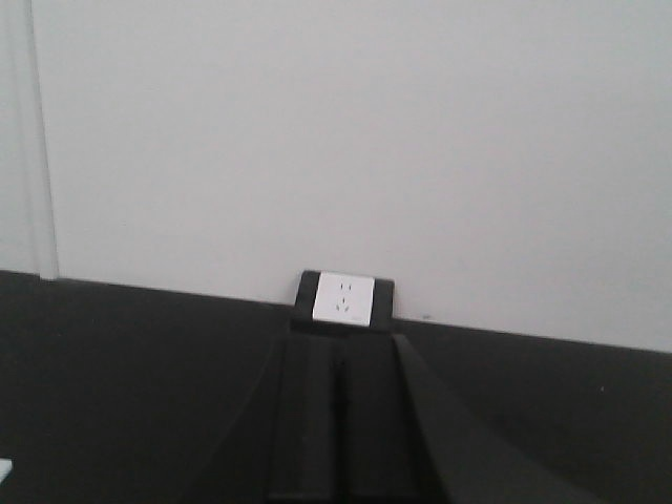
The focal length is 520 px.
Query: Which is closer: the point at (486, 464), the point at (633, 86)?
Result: point at (486, 464)
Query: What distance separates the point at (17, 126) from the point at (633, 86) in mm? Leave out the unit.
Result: 893
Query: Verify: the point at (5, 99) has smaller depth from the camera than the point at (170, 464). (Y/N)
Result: N.
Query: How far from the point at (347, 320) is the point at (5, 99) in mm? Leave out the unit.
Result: 621
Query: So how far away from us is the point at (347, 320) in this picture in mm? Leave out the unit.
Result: 752
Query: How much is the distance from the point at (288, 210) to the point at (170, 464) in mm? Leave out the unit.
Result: 398
